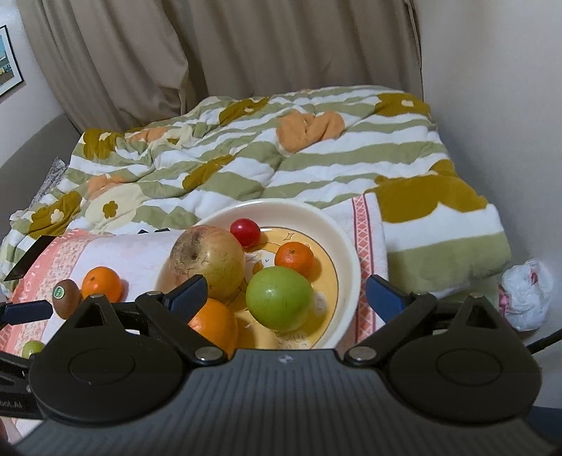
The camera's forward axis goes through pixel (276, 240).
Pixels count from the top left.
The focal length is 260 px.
Q1. What is the camera-relative position of the glossy green apple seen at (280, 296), in inches, with the axes x right, y down, z forward?
A1. (-0.1, 2.3, 7.2)

